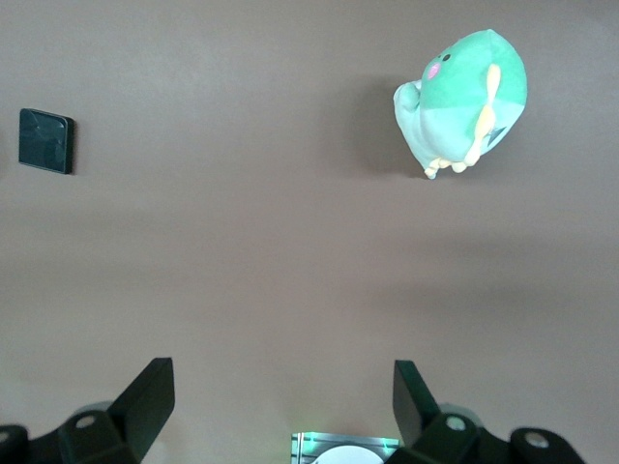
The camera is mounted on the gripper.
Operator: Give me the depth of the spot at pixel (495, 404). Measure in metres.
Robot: 0.641
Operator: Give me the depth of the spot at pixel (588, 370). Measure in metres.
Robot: 0.616
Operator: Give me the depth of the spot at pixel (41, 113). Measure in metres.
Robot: 0.547
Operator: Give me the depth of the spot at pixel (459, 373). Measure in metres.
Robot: 0.631
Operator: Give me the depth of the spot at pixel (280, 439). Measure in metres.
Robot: 0.684
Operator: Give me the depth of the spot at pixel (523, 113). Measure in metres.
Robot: 0.526
